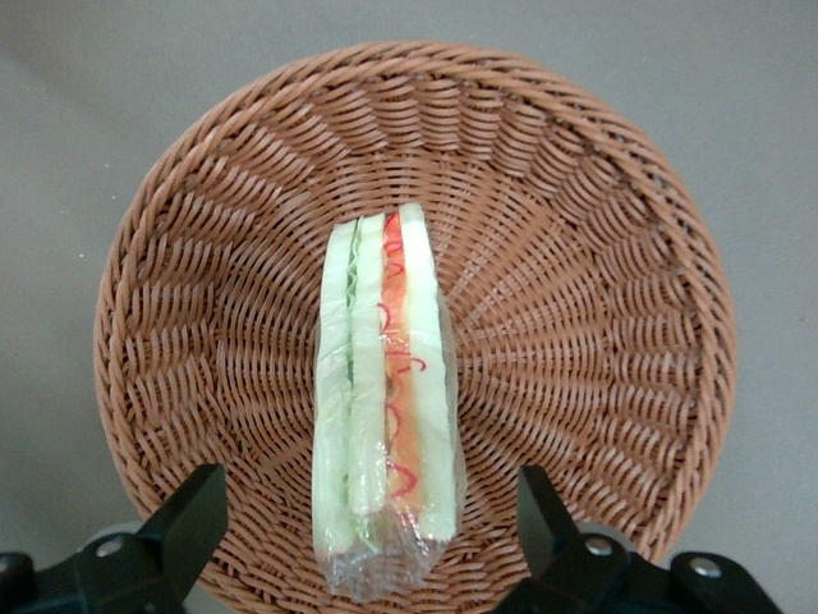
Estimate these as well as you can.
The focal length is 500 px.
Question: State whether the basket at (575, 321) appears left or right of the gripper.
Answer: Right

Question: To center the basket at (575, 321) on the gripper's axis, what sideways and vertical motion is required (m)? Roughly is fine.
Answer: 0.10 meters right; 0.03 meters up

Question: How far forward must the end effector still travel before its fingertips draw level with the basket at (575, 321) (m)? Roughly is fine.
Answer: 0.10 meters

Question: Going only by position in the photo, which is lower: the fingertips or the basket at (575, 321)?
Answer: The fingertips

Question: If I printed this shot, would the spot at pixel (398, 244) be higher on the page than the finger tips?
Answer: Yes

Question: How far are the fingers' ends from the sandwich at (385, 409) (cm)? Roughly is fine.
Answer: 2 centimeters

